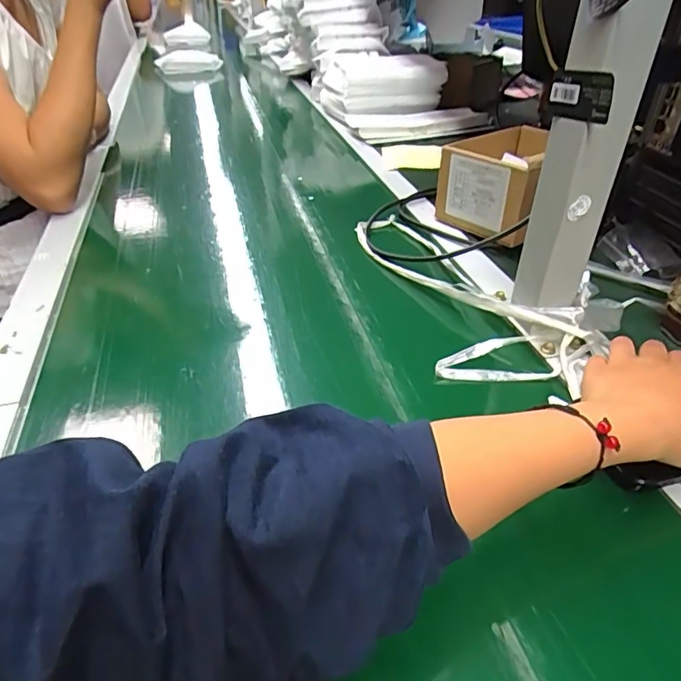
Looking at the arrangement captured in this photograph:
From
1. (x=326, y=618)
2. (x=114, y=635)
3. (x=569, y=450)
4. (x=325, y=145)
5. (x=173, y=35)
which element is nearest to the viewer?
(x=114, y=635)

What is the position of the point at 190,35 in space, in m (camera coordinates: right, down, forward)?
(-0.553, -1.124, 1.898)

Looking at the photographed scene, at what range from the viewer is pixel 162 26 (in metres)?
2.015

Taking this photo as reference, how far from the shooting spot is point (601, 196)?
0.373 meters

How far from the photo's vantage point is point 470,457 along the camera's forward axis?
239 mm

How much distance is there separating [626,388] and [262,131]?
5.028 feet

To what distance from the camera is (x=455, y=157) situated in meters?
0.578

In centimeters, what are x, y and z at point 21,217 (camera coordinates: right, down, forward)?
(-50.3, -19.3, 81.2)

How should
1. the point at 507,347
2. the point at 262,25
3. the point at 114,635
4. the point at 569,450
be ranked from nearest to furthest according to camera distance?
the point at 114,635 < the point at 569,450 < the point at 507,347 < the point at 262,25

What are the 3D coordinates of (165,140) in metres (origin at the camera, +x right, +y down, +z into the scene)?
(-0.558, -0.638, 1.643)

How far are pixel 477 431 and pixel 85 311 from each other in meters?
0.712

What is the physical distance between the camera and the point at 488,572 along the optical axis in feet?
1.053

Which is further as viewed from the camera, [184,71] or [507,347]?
[184,71]

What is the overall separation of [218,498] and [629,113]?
1.130 feet

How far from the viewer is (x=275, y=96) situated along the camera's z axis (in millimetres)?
1643

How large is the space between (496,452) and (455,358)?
0.587 ft

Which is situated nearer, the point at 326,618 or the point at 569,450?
the point at 326,618

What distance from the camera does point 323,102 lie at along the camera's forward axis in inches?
42.01

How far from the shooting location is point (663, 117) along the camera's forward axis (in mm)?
571

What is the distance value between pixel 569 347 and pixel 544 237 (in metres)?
0.092

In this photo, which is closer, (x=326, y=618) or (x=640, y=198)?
(x=326, y=618)

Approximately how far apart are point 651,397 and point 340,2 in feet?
3.647

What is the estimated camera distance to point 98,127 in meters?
0.923
